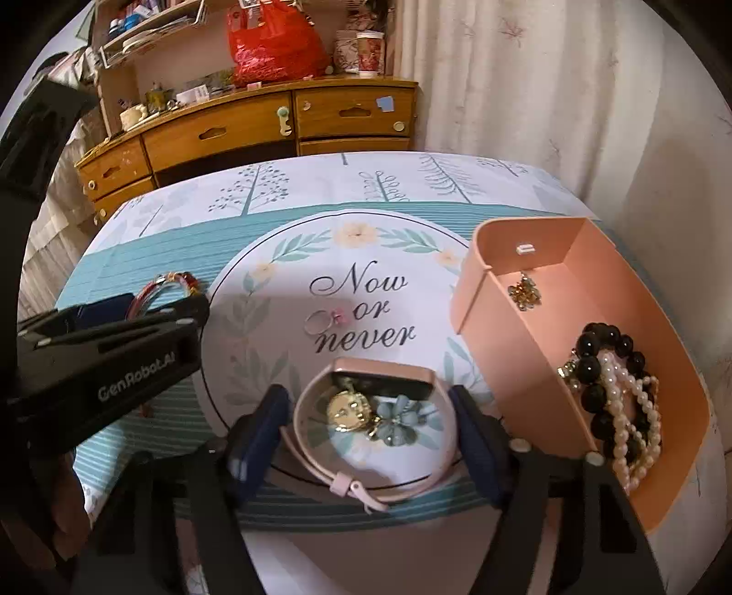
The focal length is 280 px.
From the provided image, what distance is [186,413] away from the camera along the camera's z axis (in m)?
0.114

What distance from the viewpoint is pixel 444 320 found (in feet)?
0.504

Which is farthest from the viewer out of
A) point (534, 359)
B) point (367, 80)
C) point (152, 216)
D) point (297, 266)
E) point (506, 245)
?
point (367, 80)

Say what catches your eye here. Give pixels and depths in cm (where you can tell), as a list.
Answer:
- peach plastic tray (476, 315): 12.7 cm
- silver ring (320, 319)
- pink-strapped watch (367, 411): 11.1 cm

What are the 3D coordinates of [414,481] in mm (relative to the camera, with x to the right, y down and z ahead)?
(20, 70, 102)

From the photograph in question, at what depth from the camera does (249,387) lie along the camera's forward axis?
0.413 ft

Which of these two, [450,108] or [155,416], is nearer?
[155,416]

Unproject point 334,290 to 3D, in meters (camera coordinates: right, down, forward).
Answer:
(-0.020, -0.015, 0.165)

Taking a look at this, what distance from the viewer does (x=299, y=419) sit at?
0.340 feet

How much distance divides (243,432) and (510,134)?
0.587m

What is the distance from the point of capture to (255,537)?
8.3 cm

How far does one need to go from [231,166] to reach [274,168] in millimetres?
576

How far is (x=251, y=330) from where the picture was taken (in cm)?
14.7

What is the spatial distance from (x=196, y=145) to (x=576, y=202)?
91.5 cm

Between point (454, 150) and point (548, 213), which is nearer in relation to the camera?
point (548, 213)

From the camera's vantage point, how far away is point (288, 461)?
106 mm

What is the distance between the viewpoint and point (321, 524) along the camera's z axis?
0.293 feet

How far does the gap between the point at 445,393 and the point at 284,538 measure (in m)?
0.091
